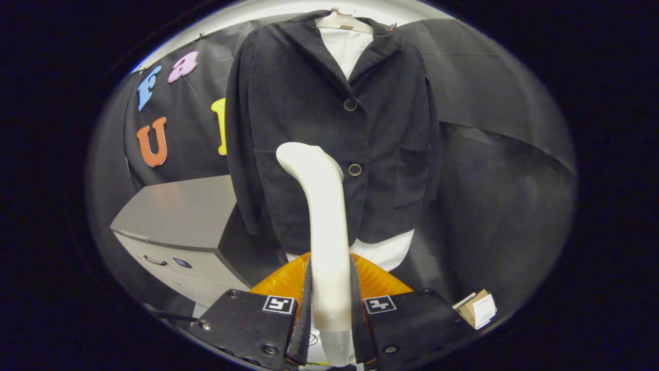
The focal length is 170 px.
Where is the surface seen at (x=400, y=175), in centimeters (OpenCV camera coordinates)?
(13.7, -3.0, 32.2)

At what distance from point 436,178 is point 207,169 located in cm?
95.5

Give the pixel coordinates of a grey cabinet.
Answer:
(175, 216)

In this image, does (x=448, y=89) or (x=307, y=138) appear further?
(x=448, y=89)

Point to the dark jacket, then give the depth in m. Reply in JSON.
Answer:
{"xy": [309, 103], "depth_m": 0.224}

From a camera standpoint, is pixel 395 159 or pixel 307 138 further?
pixel 395 159

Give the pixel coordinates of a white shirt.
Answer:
(345,49)

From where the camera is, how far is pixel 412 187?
1.102ft

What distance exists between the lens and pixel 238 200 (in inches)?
11.41

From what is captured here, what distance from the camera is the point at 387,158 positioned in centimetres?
30.2

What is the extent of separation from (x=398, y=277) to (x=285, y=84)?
1.361 m

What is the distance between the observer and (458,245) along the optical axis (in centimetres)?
53.8

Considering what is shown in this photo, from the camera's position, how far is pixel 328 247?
116 millimetres

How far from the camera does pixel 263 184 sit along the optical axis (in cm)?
26.3

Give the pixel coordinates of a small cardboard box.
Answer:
[476, 308]

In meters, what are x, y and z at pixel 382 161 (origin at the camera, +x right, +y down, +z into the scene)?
(0.091, -0.060, 0.301)

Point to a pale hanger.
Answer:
(342,20)

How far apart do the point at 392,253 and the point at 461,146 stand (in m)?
0.481

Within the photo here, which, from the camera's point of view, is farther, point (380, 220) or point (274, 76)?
point (380, 220)

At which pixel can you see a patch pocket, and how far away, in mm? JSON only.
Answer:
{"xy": [412, 175], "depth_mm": 326}

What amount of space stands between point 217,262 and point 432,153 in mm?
528

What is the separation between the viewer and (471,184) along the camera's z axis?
441mm

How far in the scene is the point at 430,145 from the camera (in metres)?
0.309
